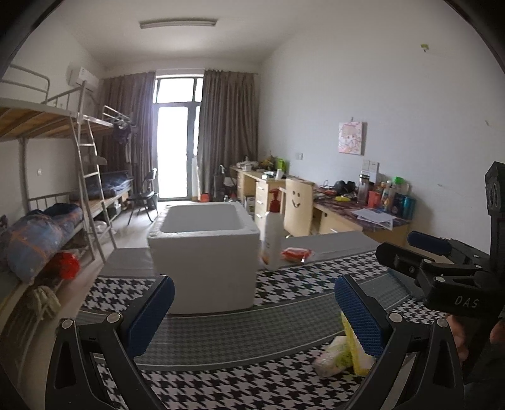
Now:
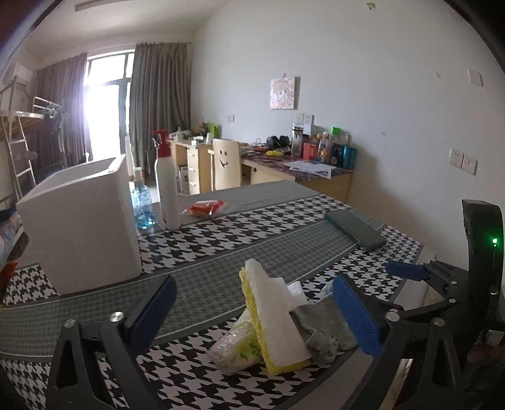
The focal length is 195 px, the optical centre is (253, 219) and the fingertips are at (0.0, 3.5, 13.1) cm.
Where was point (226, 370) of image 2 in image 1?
[325, 374]
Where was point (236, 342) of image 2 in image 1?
[334, 356]
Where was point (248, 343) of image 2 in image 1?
[341, 357]
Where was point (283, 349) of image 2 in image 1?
[365, 359]
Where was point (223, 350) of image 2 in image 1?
[326, 361]
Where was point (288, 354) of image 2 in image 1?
[367, 363]
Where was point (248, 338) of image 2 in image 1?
[341, 354]
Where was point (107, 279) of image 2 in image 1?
[223, 307]
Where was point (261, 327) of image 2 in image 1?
[355, 346]
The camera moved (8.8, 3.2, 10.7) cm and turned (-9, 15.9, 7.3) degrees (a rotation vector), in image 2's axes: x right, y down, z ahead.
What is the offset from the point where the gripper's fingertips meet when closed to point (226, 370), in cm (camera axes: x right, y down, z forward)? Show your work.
Match in image 1: (325, 374)
Lens distortion: too large to triangulate
Depth: about 13.9 cm
Right of the camera: about -2.5 cm
Down from the camera: about 13.9 cm
From the fingertips = (right, down, depth) - fingertips = (-2.5, 13.9, 13.9) - (0.0, 3.5, 13.1) = (-2.5, 10.4, 0.8) cm
Would the fingertips close on that exact spot? no
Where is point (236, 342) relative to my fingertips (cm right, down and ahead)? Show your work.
Match in image 1: (334, 356)
Lens distortion: too large to triangulate
Depth: about 15.5 cm
Right of the camera: about -1.6 cm
Down from the camera: about 11.4 cm
From the fingertips = (right, down, depth) - fingertips = (-1.6, 11.4, 15.5) - (0.0, 3.5, 13.1) = (-1.6, 7.9, 2.4) cm
Would the fingertips close on that exact spot? no
